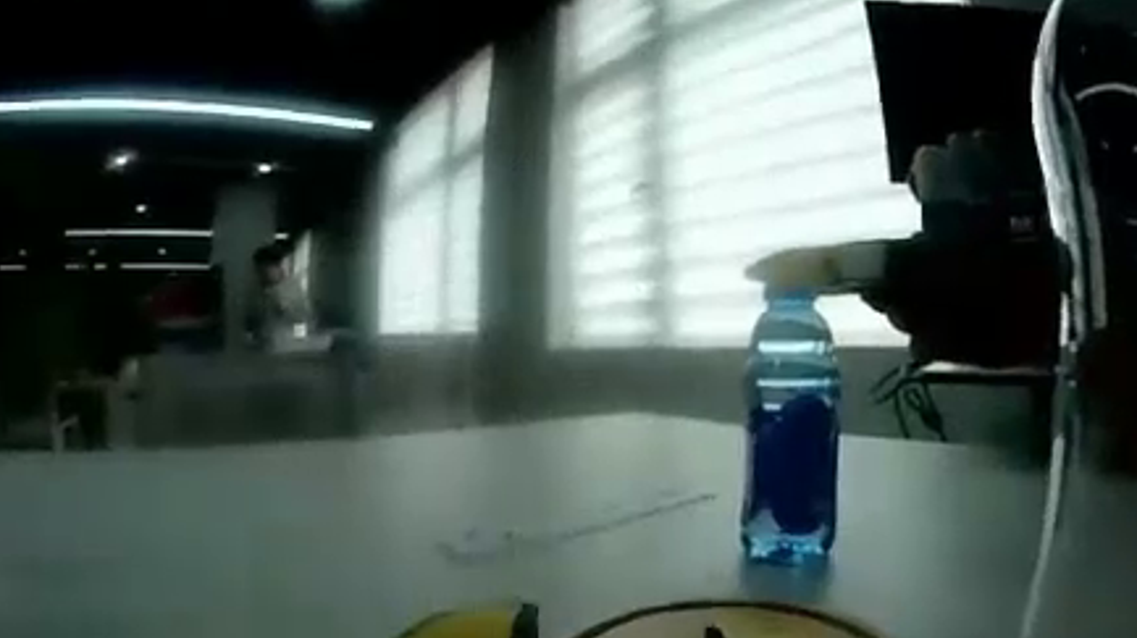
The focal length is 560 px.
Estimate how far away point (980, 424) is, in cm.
113.4
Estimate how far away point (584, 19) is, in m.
2.222
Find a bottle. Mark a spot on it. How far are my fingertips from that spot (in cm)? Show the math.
Where the fingertips would meet: pixel (630, 588), depth ≈ 12.4 cm
Bottle: pixel (789, 526), depth ≈ 37.1 cm
Ahead = object depth - fingertip depth = 37.1 - 12.4 = 24.7 cm
Right of the fingertips ≈ 10.6 cm
Down from the fingertips ≈ 5.6 cm
Straight-line distance = √(ahead² + right² + down²) = √(24.7² + 10.6² + 5.6²) = 27.5 cm
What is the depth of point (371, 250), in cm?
406.8
